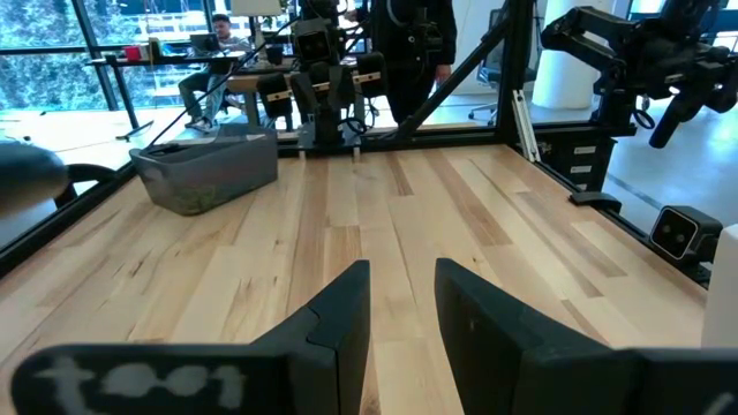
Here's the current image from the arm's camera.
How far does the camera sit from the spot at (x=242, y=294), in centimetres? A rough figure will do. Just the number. 38
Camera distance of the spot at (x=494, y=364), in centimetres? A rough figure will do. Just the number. 7
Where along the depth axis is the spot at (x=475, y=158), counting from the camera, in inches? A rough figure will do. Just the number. 28
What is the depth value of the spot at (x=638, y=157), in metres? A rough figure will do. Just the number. 3.16
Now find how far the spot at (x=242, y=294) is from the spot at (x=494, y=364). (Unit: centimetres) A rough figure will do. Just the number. 35
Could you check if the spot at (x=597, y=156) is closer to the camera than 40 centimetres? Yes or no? no
